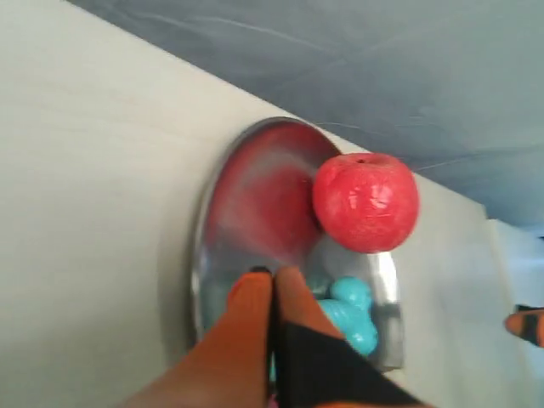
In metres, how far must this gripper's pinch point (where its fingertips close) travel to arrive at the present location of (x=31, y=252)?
0.11

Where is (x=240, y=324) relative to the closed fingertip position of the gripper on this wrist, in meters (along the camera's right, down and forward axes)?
(-0.008, -0.004, -0.036)

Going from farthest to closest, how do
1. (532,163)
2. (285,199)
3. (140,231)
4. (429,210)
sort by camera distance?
(532,163), (429,210), (285,199), (140,231)

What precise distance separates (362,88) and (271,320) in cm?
52.8

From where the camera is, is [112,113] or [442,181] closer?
[112,113]

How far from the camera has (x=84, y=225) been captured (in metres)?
0.19

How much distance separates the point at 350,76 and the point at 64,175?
43.7 cm

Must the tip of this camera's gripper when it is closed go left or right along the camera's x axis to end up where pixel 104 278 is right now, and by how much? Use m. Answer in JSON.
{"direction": "left", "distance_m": 0.077}

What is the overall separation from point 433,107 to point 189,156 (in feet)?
1.63

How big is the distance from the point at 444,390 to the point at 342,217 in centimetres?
33.3

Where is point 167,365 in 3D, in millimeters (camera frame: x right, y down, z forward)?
(-51, 89, 208)

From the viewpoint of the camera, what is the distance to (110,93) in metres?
0.22

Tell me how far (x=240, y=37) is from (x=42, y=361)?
37.7 centimetres

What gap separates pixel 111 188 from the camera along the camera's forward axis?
0.677 feet

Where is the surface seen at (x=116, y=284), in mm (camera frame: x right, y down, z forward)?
(-72, 46, 196)

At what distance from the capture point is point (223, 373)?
67 millimetres

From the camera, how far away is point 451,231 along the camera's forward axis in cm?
68.9

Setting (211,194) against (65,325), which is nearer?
(65,325)

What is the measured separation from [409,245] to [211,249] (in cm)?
35.4

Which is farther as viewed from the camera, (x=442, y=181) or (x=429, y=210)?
(x=442, y=181)

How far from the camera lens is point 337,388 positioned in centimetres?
6.3

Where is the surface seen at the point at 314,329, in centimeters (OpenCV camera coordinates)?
(0.9, 2.8, 8.3)

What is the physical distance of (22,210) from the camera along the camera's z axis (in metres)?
0.17

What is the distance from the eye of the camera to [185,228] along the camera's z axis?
0.785 feet

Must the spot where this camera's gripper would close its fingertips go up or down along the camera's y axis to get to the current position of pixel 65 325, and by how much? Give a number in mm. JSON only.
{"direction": "down", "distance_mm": 26}

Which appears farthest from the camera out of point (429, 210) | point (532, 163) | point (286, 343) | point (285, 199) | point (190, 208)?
point (532, 163)

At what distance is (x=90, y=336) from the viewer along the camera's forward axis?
181 millimetres
